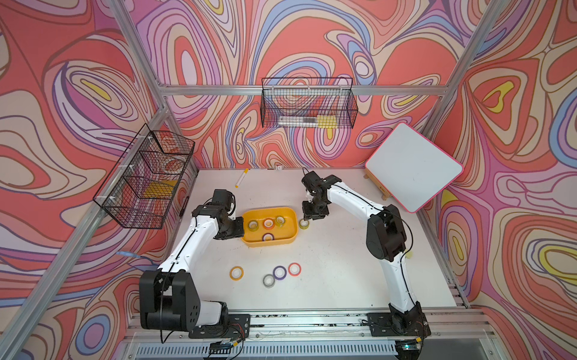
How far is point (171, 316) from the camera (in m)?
0.421
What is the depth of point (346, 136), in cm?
111.9
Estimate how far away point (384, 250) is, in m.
0.567
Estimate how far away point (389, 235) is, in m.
0.591
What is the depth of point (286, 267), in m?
0.880
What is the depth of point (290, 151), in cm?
118.8
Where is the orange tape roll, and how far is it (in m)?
(236, 273), 0.868 m
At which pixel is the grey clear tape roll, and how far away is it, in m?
(268, 280), 0.845 m
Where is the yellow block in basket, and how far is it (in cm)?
(157, 189), 73.0 cm
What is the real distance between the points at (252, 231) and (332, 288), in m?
0.404
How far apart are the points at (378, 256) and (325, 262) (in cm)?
34.0
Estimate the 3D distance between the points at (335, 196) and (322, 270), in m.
0.359
